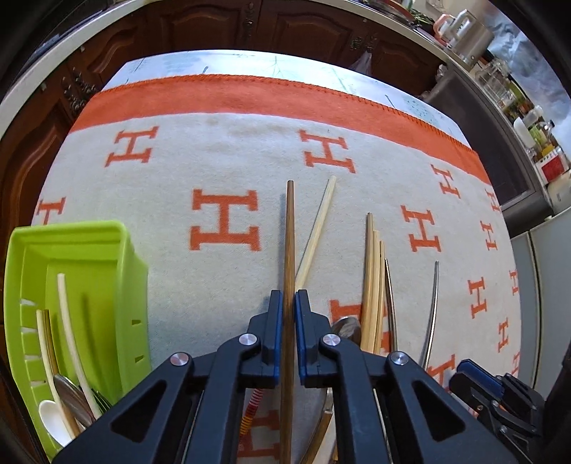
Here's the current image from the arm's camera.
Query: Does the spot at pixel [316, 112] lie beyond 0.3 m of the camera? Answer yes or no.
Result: no
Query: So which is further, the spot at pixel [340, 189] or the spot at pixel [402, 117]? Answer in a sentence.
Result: It's the spot at pixel [402, 117].
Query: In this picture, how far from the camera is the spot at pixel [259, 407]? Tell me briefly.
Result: Looks like 0.109 m.
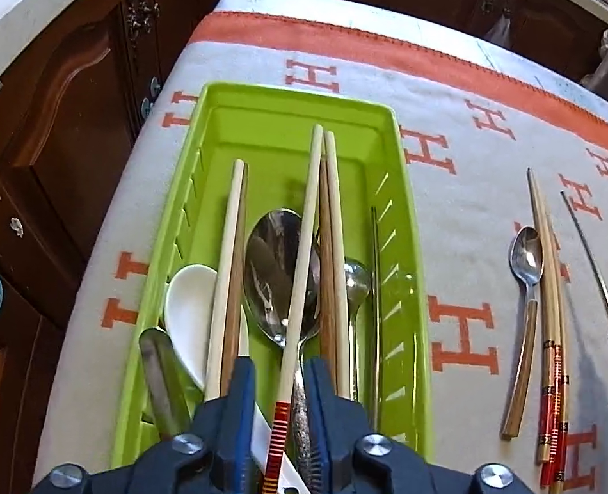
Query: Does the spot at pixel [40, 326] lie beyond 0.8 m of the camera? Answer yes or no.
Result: no
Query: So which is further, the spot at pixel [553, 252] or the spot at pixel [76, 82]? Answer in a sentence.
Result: It's the spot at pixel [76, 82].
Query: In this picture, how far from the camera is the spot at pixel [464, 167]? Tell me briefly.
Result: Looks like 0.291 m.
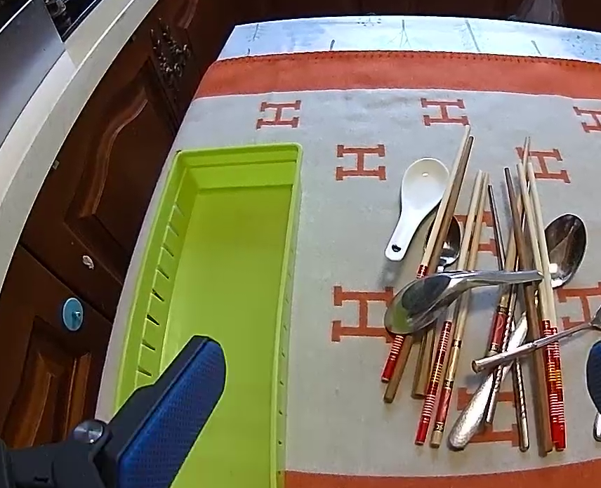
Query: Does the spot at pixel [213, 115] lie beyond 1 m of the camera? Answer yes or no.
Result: no
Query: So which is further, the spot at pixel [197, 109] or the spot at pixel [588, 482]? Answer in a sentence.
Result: It's the spot at pixel [197, 109].
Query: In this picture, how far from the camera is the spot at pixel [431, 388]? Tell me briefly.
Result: Looks like 0.275 m.
